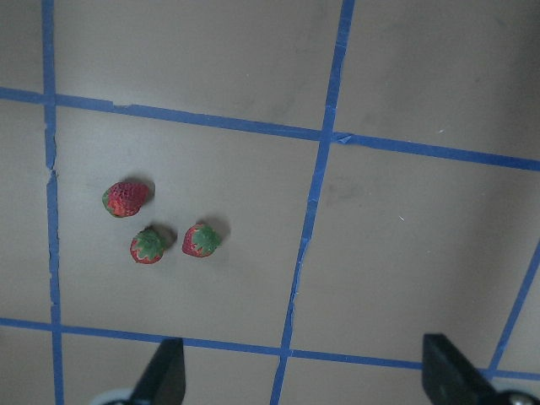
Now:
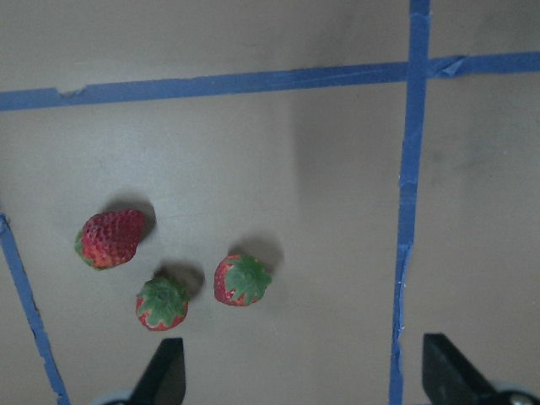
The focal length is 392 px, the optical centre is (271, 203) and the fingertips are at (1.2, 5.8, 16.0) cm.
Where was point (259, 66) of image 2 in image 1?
[237, 115]
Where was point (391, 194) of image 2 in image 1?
[301, 205]
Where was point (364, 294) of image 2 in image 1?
[277, 266]
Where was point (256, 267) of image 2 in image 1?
[213, 233]
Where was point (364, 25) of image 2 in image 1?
[300, 106]
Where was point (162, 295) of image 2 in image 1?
[150, 241]
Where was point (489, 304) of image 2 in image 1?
[351, 287]
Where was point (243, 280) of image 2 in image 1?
[203, 239]
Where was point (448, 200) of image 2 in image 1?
[334, 215]
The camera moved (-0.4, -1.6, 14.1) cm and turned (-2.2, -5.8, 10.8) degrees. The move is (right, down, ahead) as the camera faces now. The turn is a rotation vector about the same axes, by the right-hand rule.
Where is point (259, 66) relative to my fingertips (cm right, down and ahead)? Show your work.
Match in image 1: (237, 115)
Lens distortion: small
Without the rotation = (237, 115) rotated by (2.2, 5.8, -10.8) degrees = (259, 104)
Parallax in y = 104 - 66 = 38 px
Pixels from centre = 104 - 203 = -99 px
Depth = (focal length × move down - pixels from centre × move ahead) / parallax = (392 × (-1.6) - (-99) × 14.1) / 38 = (-627.2 - (-1395.9)) / 38 = 768.7 / 38 = 20.2 cm
Right of the camera = (x - centre x) × depth / focal length = (259 - 271) × 20.2 / 392 = -0.6 cm
Down from the camera = (y - centre y) × depth / focal length = (66 - 203) × 20.2 / 392 = -7.1 cm
Offset = (right, down, depth) - fingertips = (-0.6, -7.1, 20.2) - (1.2, 5.8, 16.0) = (-1.8, -12.9, 4.2) cm
Would closing now pinch that exact spot? no
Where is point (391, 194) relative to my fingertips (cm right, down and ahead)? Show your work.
Match in image 1: (301, 205)
Lens distortion: small
Without the rotation = (301, 205) rotated by (2.2, 5.8, -10.8) degrees = (340, 180)
Parallax in x = 340 - 391 = -51 px
Pixels from centre = 340 - 271 = 69 px
Depth = (focal length × move right - pixels from centre × move ahead) / parallax = (392 × (-0.4) - 69 × 14.1) / (-51) = (-156.8 - 972.9) / (-51) = -1129.7 / (-51) = 22.2 cm
Right of the camera = (x - centre x) × depth / focal length = (391 - 271) × 22.2 / 392 = 6.8 cm
Down from the camera = (y - centre y) × depth / focal length = (194 - 203) × 22.2 / 392 = -0.5 cm
Offset = (right, down, depth) - fingertips = (6.8, -0.5, 22.2) - (1.2, 5.8, 16.0) = (5.6, -6.3, 6.2) cm
Would closing now pinch that exact spot? no
